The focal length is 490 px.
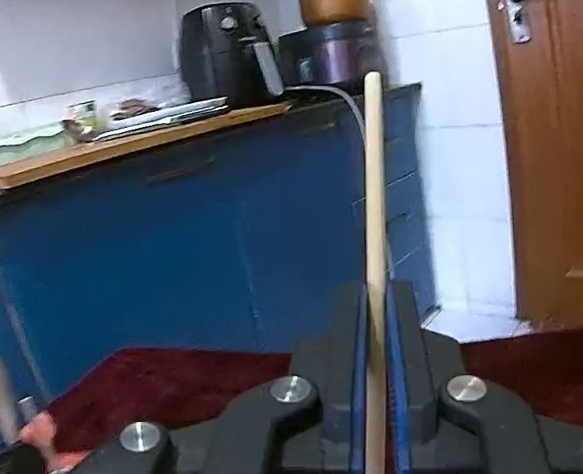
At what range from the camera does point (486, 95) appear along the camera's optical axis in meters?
1.286

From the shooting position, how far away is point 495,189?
1374mm

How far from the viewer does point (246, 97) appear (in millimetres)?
1175

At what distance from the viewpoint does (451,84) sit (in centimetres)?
134.7

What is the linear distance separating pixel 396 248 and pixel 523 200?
397 millimetres

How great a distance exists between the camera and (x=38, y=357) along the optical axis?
68.5cm

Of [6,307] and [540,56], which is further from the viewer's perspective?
[540,56]

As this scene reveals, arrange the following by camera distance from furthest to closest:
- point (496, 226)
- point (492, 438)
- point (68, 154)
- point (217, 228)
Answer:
point (496, 226) > point (217, 228) > point (68, 154) > point (492, 438)

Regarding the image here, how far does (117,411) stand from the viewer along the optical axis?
41.7 centimetres

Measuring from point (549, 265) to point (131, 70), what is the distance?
1308 mm

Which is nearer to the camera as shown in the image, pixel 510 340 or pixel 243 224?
pixel 510 340

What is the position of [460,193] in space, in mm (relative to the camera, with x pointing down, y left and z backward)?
(-131, -522, -1458)

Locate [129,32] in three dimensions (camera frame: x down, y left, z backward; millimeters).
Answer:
(-556, 478, -1252)

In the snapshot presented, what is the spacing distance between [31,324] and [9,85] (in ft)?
2.216

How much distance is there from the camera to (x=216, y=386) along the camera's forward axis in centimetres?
43.9

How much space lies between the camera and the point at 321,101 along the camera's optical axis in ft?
3.730

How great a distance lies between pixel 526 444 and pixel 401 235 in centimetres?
140.5
